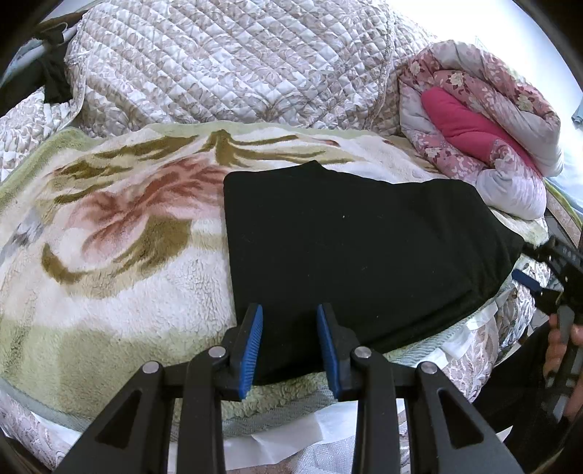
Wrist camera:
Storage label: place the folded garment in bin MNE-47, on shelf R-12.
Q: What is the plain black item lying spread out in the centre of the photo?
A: It is a black garment, which appears to be a folded pair of pants.
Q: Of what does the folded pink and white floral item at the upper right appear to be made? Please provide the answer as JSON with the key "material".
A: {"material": "padded fabric"}
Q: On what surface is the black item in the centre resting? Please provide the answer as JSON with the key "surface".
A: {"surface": "a cream blanket with a faded floral pattern, spread over a bed"}
Q: If you measured straight from the pale quilted cover at [226, 66] to the fleece blanket at [120, 263] with a ruler, what would you get in inches? Just the number.
A: 18.3
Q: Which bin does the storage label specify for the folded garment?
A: The storage label specifies bin MNE-47.
